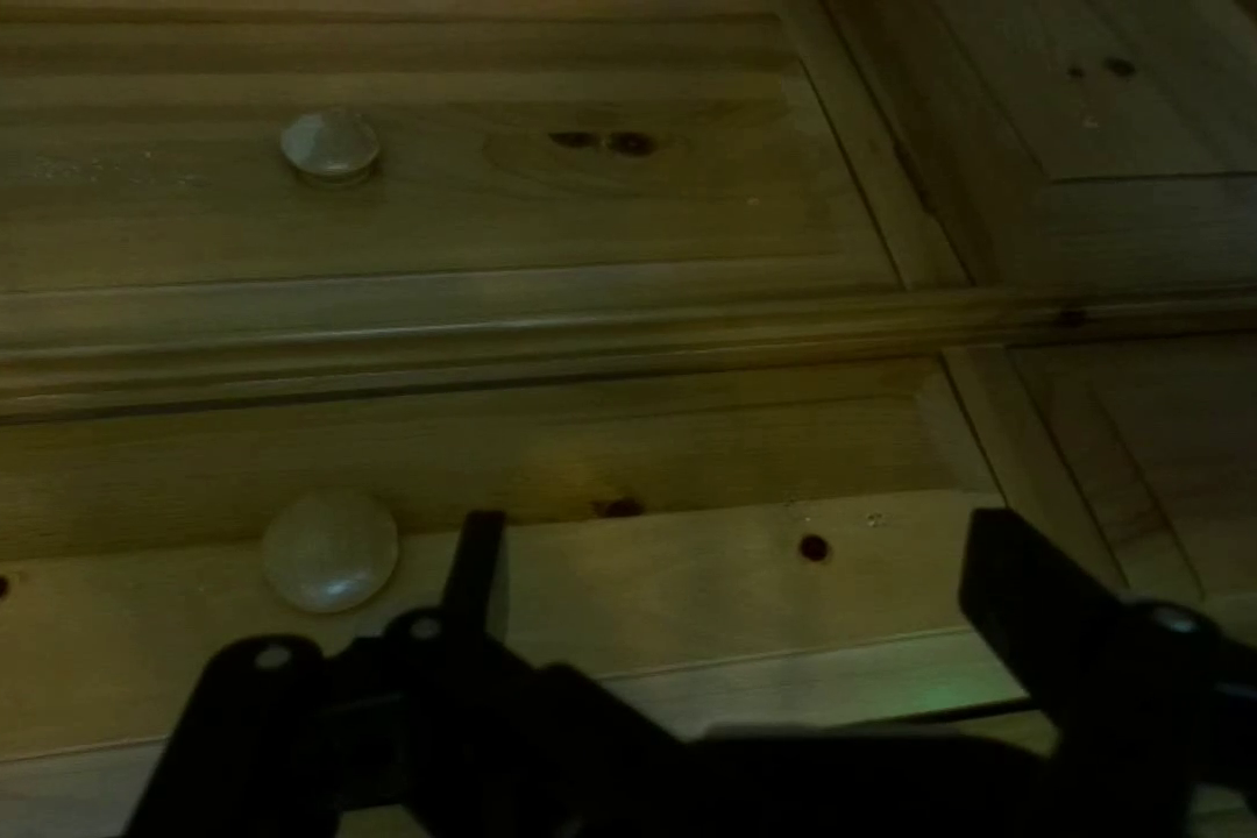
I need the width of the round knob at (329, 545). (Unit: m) 0.043
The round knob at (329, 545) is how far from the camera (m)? 0.282
